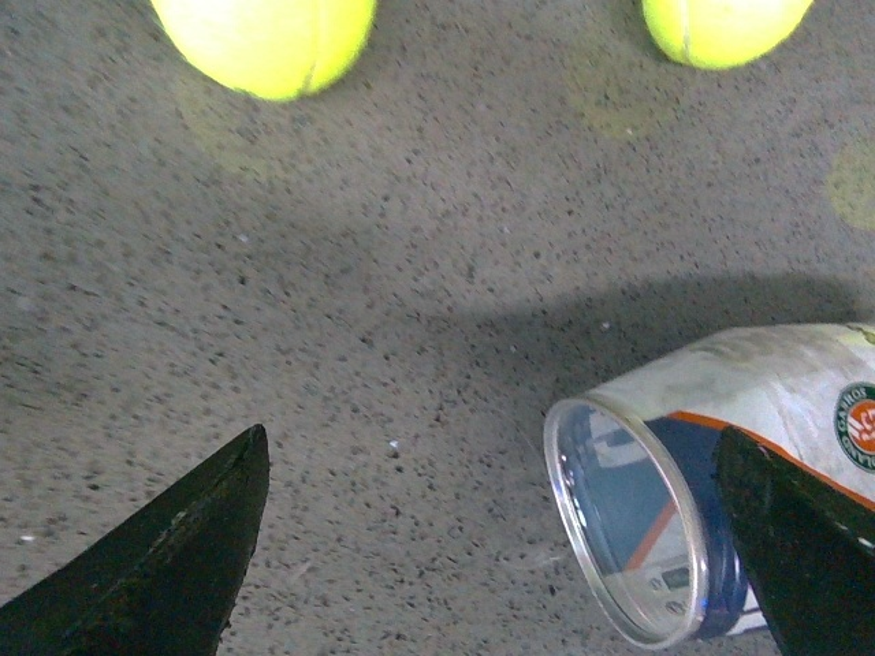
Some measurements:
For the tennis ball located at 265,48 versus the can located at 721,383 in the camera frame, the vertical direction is up.
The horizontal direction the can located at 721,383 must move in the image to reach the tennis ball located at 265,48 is left.
